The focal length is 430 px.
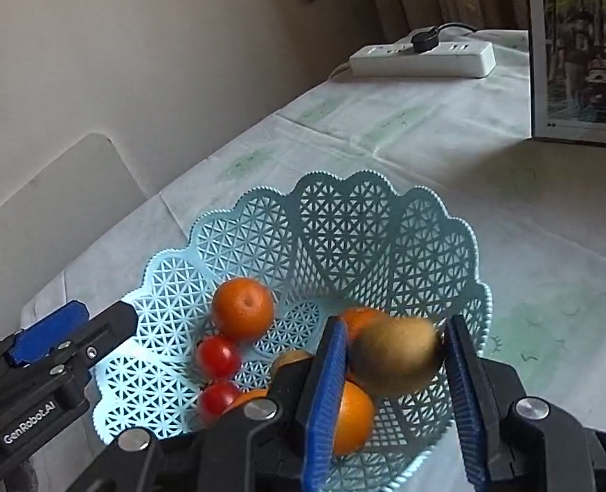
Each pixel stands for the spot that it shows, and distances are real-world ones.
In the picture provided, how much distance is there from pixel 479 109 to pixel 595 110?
123 millimetres

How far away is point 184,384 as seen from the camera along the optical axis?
0.800ft

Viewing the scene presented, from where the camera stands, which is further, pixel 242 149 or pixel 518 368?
pixel 242 149

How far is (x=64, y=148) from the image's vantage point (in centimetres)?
66.0

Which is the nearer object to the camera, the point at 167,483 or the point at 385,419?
the point at 167,483

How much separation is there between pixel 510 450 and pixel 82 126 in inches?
30.55

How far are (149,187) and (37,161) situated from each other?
23.1 cm

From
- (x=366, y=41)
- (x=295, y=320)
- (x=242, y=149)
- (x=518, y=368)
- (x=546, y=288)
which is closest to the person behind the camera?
(x=518, y=368)

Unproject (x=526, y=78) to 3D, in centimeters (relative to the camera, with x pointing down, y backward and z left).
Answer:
(-17.7, -37.6, -22.8)

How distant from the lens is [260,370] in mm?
243

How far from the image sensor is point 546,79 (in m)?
0.271

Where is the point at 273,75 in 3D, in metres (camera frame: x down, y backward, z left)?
(-0.332, -0.796, 0.068)

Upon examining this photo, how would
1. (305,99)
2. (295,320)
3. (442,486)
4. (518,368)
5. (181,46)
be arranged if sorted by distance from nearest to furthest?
(442,486), (518,368), (295,320), (305,99), (181,46)

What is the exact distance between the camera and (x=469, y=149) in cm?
32.2

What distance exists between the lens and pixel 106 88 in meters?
0.655

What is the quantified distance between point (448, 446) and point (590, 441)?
4.76 inches

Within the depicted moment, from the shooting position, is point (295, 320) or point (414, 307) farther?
point (295, 320)

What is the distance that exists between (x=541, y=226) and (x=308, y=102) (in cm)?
35.6

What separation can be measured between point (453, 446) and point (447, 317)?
6.3 cm

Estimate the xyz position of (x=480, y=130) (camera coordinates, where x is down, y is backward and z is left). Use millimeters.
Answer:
(-101, -336, -151)

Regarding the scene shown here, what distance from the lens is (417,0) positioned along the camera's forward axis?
27.93 inches

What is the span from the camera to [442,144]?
34.1cm

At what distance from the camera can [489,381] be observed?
8.5 centimetres
